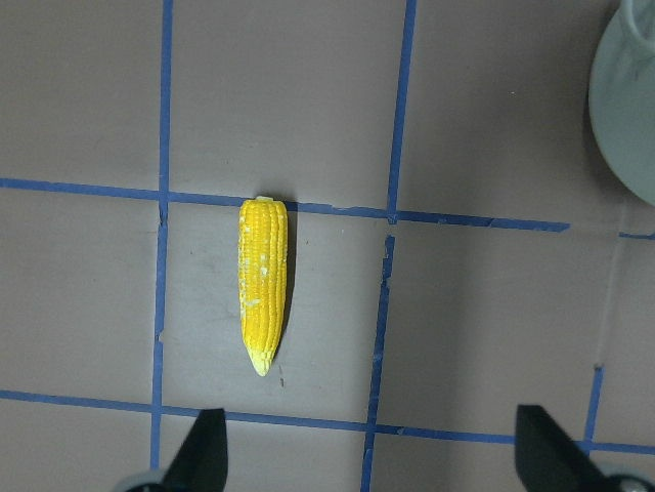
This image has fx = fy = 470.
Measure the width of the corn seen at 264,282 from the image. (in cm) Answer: Approximately 4.9 cm.
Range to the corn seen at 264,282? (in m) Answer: Looks like 0.478 m.
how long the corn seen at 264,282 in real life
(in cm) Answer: Maybe 19.2 cm.
